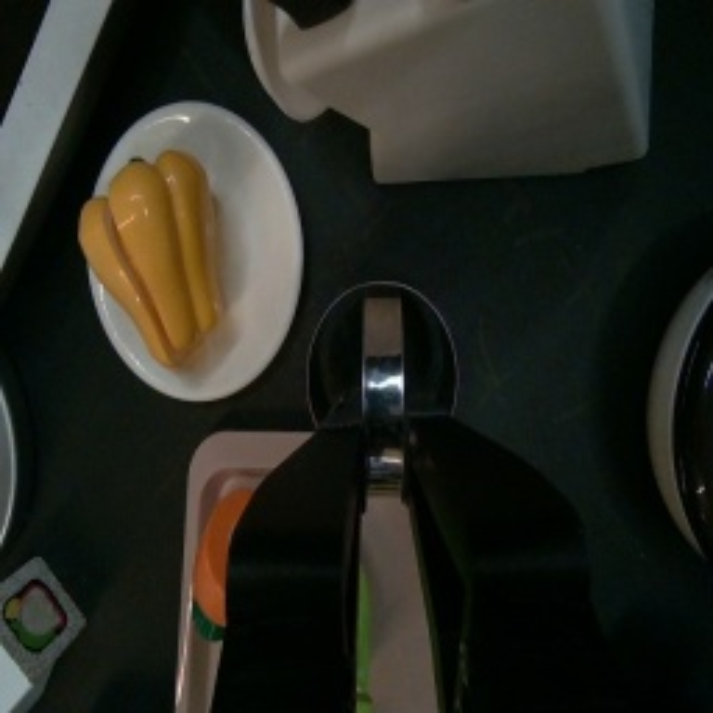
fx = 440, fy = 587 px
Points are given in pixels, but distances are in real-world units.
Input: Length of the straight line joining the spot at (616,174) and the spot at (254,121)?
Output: It's about 172 millimeters.
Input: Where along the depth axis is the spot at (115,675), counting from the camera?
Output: 237 millimeters, roughly.
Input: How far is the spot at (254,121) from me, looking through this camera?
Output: Looks like 209 millimeters.
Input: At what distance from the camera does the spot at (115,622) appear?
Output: Approximately 235 millimeters.
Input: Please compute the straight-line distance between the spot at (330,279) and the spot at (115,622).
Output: My estimate is 181 millimeters.
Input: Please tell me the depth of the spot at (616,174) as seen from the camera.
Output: The depth is 203 millimeters.
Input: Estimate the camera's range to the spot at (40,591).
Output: The depth is 224 millimeters.
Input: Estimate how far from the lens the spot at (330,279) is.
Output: Depth: 214 millimeters.
